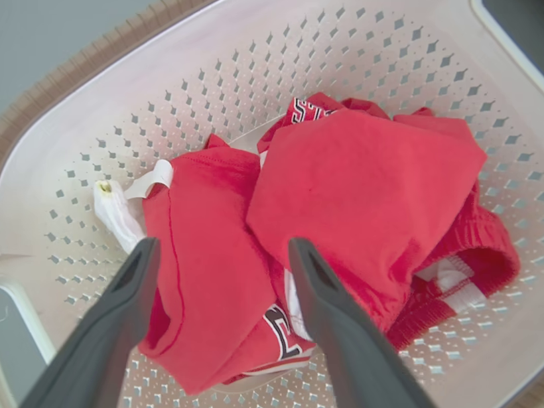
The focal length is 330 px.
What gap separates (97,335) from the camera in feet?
0.21

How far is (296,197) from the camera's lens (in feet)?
0.62

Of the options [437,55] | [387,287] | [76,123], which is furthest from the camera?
[437,55]

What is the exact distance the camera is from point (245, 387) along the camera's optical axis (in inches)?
8.98

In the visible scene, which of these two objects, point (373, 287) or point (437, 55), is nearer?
point (373, 287)

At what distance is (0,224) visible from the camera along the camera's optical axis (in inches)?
6.18

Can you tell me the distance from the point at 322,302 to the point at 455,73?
0.676ft

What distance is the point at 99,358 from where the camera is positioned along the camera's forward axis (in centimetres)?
6.0

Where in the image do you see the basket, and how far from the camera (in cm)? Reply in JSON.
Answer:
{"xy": [273, 44], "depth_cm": 24.3}

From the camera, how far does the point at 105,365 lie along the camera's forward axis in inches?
2.40

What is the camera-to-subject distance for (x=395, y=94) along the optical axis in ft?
0.86

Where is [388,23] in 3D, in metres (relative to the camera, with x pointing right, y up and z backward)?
(0.077, 0.121, -0.232)

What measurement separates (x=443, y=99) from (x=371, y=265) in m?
0.14

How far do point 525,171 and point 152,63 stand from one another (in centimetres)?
23.4

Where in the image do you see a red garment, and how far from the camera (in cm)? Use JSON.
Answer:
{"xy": [211, 264], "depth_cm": 18.2}

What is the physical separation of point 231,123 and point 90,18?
23.7cm

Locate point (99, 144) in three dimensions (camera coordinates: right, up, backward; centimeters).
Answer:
(-11.5, 4.0, -20.6)

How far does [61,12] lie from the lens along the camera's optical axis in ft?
1.16

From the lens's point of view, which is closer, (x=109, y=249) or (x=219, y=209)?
(x=219, y=209)
